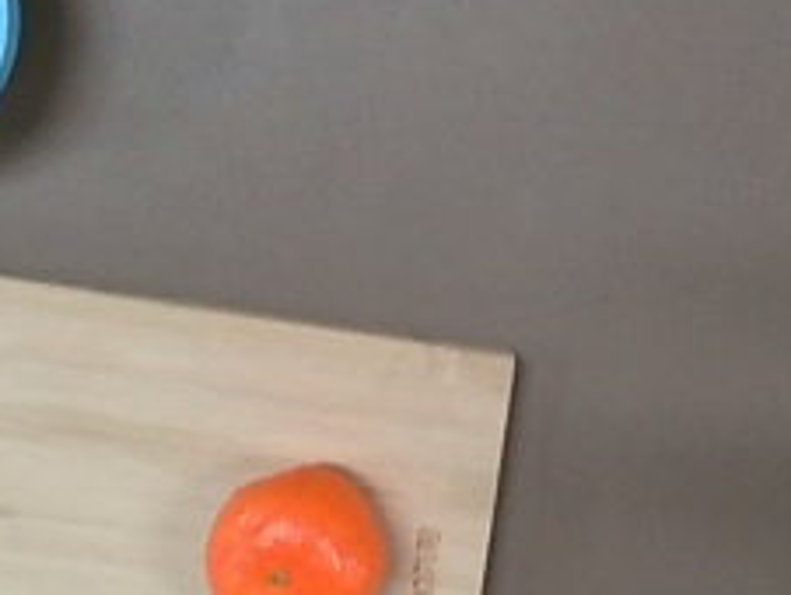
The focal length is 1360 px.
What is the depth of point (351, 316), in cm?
60.6
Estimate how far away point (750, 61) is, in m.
0.587
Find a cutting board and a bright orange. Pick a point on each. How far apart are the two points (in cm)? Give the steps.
Cutting board: pixel (99, 418), depth ≈ 60.4 cm
Bright orange: pixel (295, 544), depth ≈ 55.4 cm
Difference in the image plane ≈ 10.7 cm
Depth difference = 60.4 - 55.4 = 5.0 cm
Total distance = √(difference in the image plane² + depth difference²) = √(10.7² + 5.0²) = 11.8 cm
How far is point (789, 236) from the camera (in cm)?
59.7
